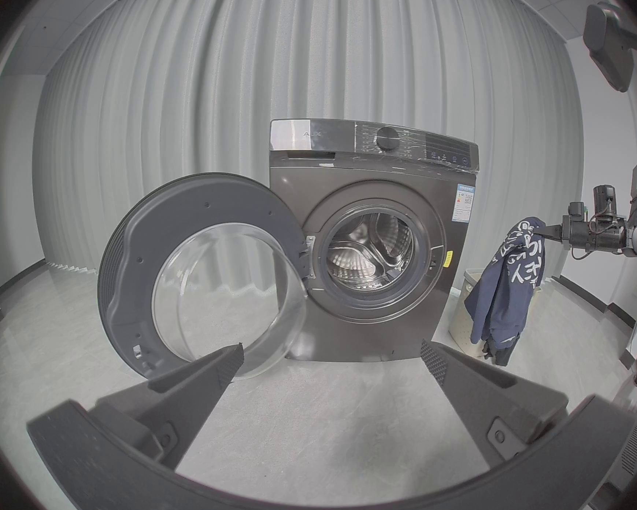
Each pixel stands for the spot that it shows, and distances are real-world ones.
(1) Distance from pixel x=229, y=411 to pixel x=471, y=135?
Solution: 68.7 inches.
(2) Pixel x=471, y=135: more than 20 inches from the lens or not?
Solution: Yes.
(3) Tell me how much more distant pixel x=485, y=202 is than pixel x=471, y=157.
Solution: 19.9 inches.
